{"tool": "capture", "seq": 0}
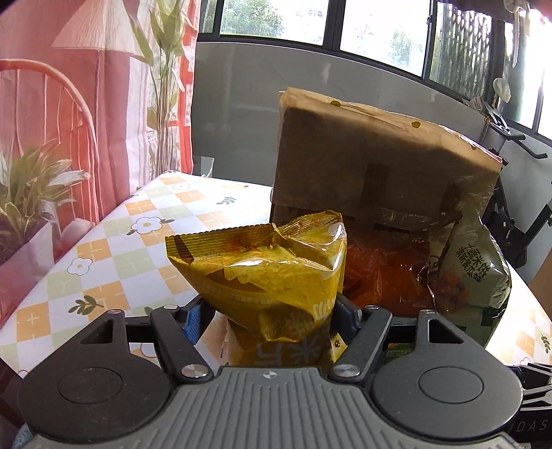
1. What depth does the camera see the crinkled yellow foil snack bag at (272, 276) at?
approx. 12.1 cm
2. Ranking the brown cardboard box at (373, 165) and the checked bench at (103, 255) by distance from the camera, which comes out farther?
the checked bench
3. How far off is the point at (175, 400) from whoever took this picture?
approx. 4.8 cm
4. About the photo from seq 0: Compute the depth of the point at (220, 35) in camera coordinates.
approx. 123.4 cm
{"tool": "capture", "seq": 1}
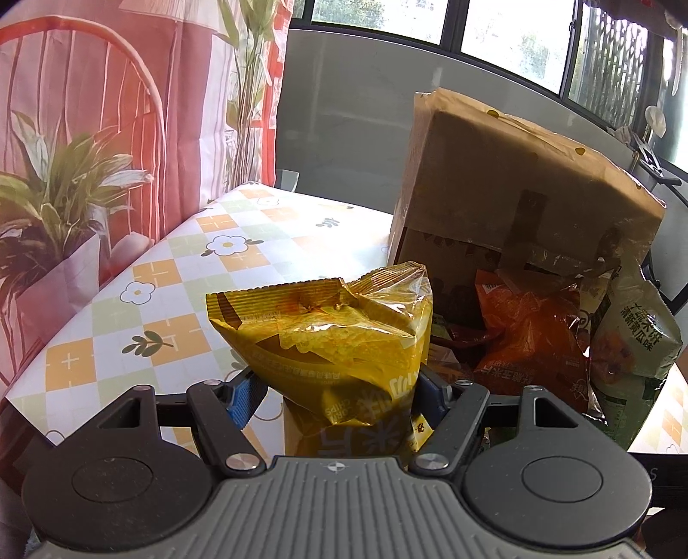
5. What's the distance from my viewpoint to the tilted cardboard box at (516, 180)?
approx. 24.3 cm
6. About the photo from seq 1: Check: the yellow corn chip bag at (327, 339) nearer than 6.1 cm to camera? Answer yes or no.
no
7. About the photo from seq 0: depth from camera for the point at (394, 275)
approx. 24.0 cm
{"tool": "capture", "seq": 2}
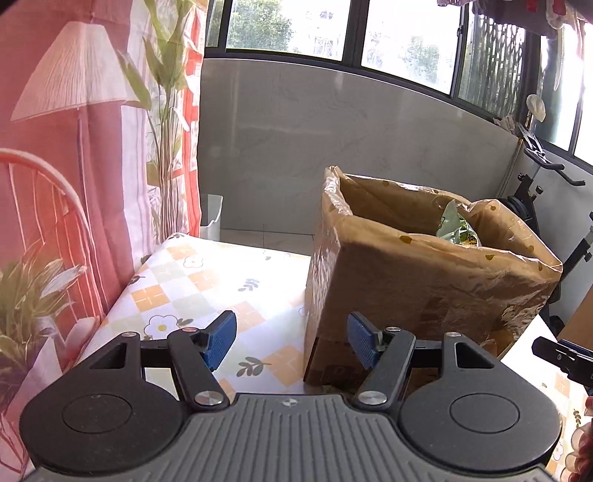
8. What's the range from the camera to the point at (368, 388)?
approx. 6.4 cm
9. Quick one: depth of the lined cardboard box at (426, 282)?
approx. 22.5 cm
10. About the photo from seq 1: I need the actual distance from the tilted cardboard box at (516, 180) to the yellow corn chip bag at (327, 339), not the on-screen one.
approx. 23.4 cm
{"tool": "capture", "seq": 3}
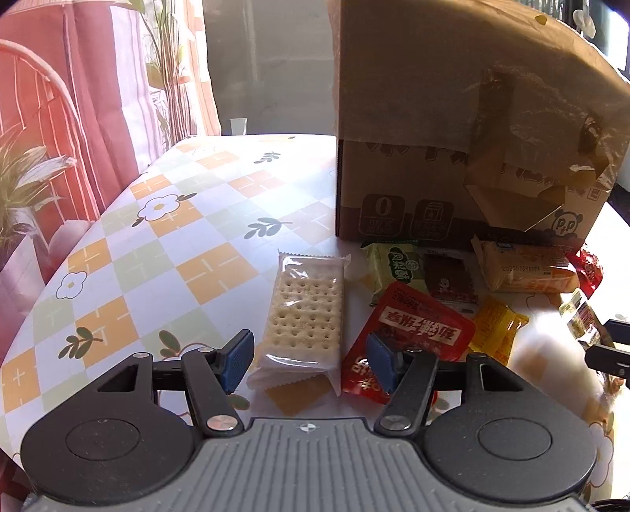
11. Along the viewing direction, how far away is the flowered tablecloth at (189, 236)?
approx. 27.6 cm
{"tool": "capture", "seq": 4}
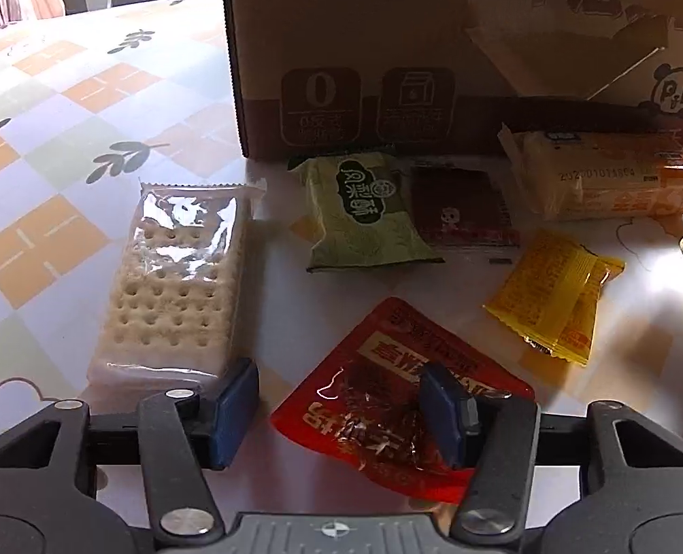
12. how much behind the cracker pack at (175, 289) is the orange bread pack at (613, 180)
approx. 3.6 cm
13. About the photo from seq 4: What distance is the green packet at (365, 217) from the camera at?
approx. 20.1 cm
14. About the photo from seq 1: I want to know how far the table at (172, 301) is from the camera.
approx. 30.4 cm
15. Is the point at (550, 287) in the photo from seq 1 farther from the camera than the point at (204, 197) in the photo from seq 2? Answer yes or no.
no
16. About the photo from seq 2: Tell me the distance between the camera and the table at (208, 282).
approx. 47.5 cm
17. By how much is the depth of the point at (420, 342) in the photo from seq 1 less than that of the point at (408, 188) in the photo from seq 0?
13.4 cm
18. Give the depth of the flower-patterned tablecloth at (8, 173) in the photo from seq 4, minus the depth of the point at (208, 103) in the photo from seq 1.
-20.9 cm
